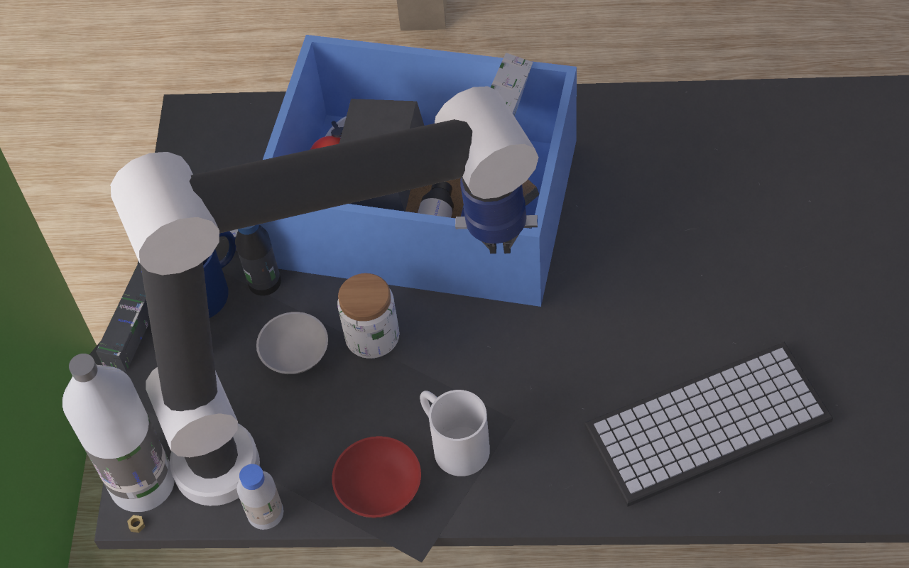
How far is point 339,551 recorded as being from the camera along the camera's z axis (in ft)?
9.536

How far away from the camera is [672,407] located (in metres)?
2.081

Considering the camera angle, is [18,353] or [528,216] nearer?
[528,216]

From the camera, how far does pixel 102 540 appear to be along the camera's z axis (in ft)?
6.710

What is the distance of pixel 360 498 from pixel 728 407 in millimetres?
502

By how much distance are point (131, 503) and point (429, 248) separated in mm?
521

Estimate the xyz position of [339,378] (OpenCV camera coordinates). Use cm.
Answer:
(-15.8, 13.1, 215.6)

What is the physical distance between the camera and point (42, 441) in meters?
2.787

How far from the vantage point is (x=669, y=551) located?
286.7 centimetres

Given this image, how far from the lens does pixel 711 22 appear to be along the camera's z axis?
356.9 cm

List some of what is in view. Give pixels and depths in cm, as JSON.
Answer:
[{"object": "mug", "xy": [458, 423], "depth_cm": 209.0}]

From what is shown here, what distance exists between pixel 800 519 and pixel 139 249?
0.929 m

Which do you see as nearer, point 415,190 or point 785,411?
point 785,411

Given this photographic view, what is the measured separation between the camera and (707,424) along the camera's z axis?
2064 mm

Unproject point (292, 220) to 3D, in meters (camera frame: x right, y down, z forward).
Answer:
(-0.223, -0.087, 2.149)

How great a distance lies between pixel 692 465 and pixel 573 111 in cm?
55.4

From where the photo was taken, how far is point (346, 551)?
9.533 feet

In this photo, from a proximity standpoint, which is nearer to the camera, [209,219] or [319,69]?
[209,219]
